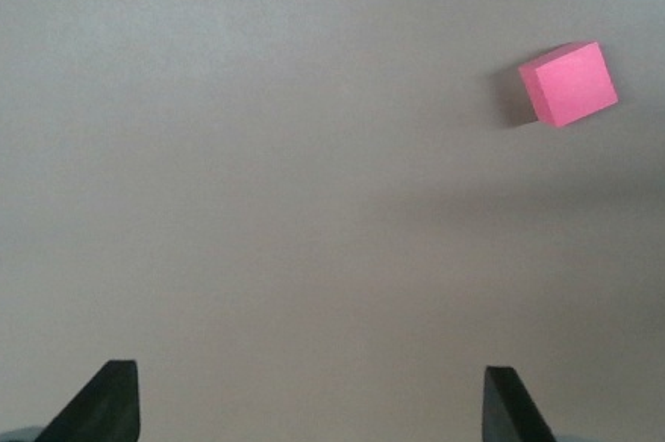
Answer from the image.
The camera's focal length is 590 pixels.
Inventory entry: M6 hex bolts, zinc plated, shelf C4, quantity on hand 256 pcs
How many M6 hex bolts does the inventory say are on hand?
The inventory lists 256 pieces on hand.
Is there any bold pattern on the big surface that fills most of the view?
No, it looks plain and greyish, with only soft shading and a slightly grainy look.
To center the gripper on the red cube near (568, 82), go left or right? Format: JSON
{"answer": "right"}
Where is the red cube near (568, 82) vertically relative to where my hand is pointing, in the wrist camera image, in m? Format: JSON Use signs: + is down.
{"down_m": -0.116}
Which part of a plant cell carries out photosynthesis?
The chloroplast
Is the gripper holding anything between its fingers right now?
No, the two dark fingers are apart with nothing between them.
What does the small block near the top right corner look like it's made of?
Possibly painted wood or foam
